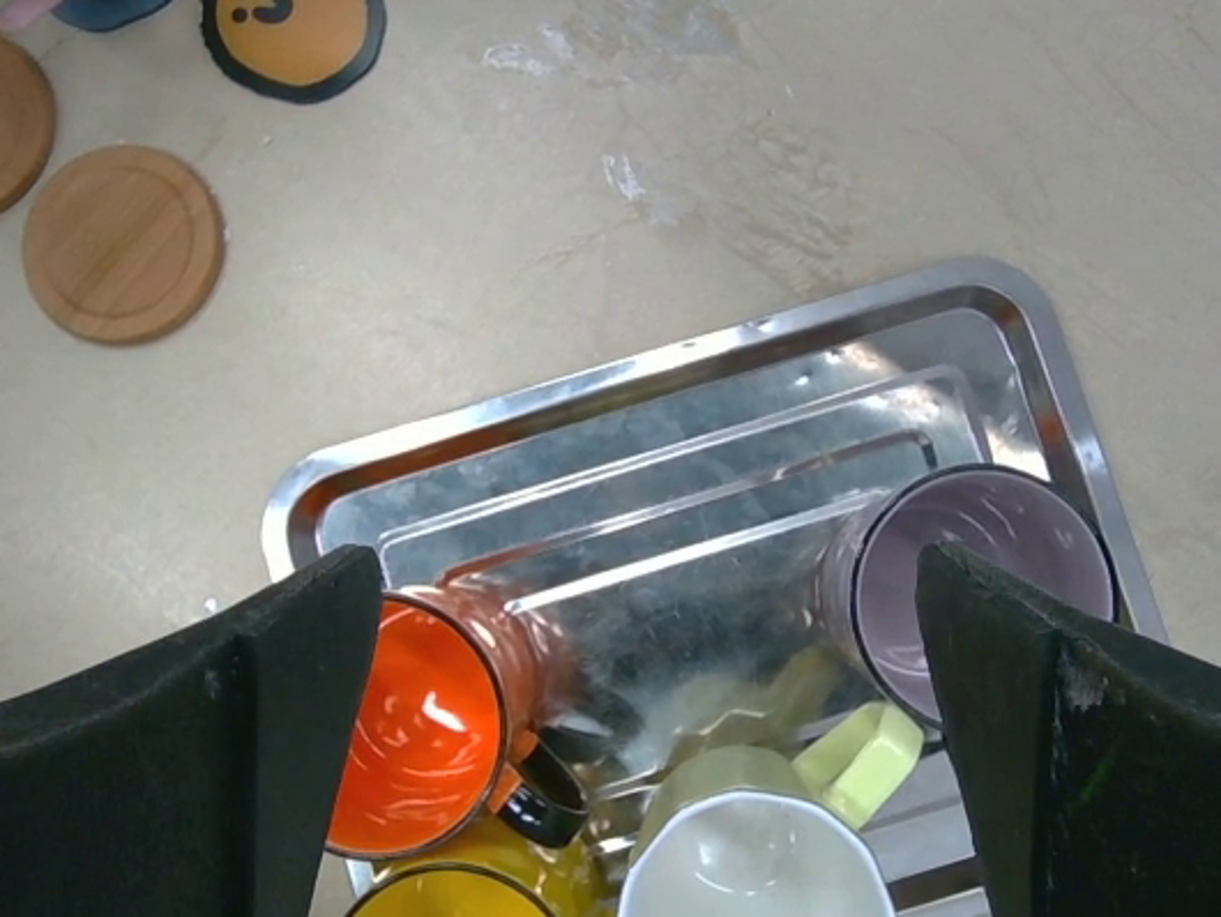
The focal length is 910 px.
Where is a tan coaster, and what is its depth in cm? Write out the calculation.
Position in the image: (123, 231)
Opposite edges: (24, 244), (222, 244)
Apparent size = 222 − 24 = 198 px
Real size ≈ 9.1 cm
Depth = focal length × real size ÷ apparent size = 910 × 9.1 ÷ 198 = 41.8 cm
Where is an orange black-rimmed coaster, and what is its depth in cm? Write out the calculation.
Position in the image: (293, 1)
Opposite edges: (203, 13), (385, 13)
Apparent size = 385 − 203 = 182 px
Real size ≈ 8.6 cm
Depth = focal length × real size ÷ apparent size = 910 × 8.6 ÷ 182 = 43.0 cm
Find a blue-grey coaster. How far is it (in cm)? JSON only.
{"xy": [109, 12], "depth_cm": 41.5}
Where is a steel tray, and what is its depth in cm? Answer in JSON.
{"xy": [650, 498], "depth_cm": 39.0}
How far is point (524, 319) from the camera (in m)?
0.399
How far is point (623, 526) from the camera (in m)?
0.389
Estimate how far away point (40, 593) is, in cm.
39.5
